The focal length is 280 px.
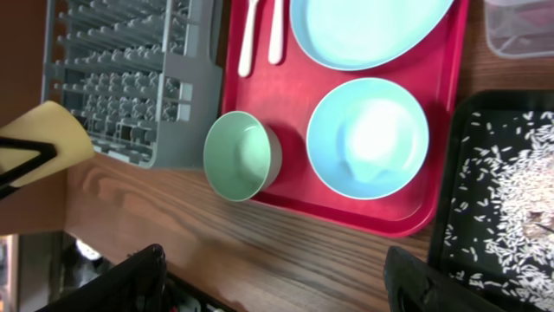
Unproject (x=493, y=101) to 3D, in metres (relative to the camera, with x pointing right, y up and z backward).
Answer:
(0.189, 0.046, -0.239)

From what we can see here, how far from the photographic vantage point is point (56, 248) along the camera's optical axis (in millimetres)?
1942

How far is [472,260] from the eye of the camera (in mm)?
258

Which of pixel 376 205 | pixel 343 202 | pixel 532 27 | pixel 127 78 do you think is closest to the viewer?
pixel 532 27

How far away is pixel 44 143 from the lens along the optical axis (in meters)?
0.296

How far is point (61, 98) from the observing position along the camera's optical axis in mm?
669

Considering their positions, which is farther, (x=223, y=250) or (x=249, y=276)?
(x=223, y=250)

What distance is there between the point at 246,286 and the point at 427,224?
0.273 metres

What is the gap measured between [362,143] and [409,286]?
25.1cm

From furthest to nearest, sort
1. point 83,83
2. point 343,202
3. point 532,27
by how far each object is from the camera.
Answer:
1. point 83,83
2. point 343,202
3. point 532,27

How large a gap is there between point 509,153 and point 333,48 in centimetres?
20.7

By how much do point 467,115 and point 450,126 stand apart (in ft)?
0.078

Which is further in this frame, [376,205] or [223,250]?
[223,250]

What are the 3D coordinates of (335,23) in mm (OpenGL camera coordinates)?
(74, 158, -337)

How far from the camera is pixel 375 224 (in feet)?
1.001

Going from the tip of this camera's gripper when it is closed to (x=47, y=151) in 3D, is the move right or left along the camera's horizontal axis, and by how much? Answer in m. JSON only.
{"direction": "left", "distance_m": 0.242}

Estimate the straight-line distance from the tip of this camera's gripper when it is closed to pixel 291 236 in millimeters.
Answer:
292

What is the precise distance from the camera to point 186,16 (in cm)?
39.4

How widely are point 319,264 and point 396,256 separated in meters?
0.287

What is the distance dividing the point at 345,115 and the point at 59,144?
320 mm

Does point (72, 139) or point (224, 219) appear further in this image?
point (224, 219)

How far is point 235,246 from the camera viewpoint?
1.424ft

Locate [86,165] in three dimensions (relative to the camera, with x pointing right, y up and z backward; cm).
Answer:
(-49.7, -2.9, -73.9)

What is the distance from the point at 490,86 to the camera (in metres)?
0.253

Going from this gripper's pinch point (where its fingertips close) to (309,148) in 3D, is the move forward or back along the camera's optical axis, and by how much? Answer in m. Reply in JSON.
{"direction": "forward", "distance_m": 0.210}

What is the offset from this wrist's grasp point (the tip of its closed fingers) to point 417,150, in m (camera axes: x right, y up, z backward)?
(0.141, 0.040, -0.179)

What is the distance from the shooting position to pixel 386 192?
0.264 metres
